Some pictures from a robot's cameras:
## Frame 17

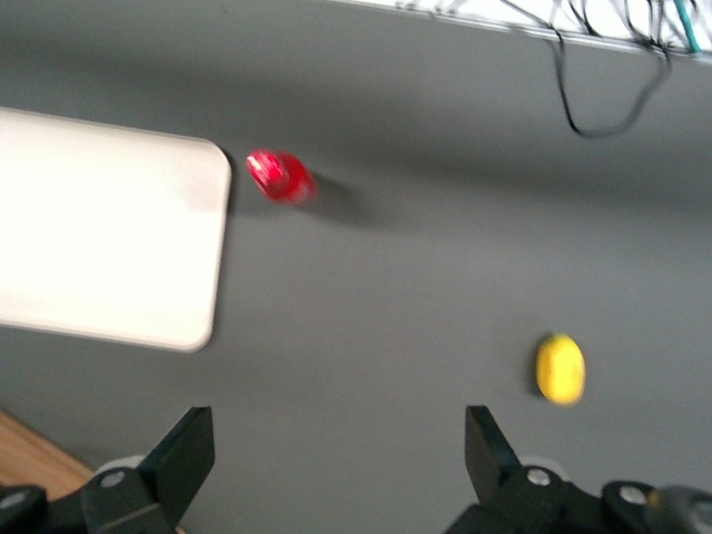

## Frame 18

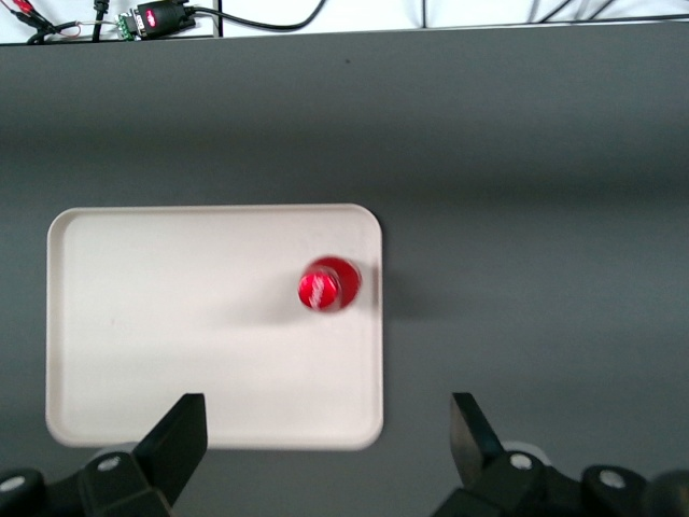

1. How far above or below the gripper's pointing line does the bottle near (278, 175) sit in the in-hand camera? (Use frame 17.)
10.5 cm up
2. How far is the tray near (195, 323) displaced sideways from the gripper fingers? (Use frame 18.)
16.5 cm to the left
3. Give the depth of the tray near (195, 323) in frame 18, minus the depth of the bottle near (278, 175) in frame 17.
8.4 cm
